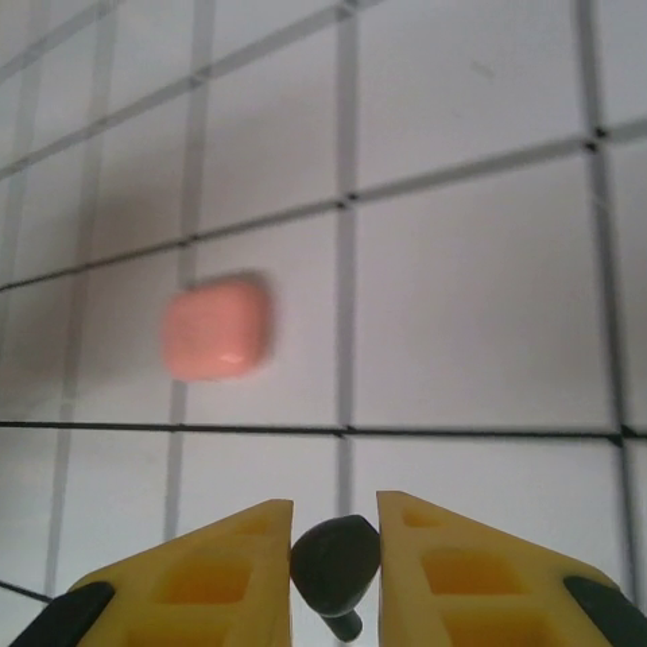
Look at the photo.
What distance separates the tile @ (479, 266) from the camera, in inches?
About 7.8 in from the camera.
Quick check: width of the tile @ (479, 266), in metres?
Probably around 0.090 m.
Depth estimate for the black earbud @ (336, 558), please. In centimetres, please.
About 9.3 cm from the camera.
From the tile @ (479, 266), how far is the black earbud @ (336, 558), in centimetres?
About 13.5 cm apart.
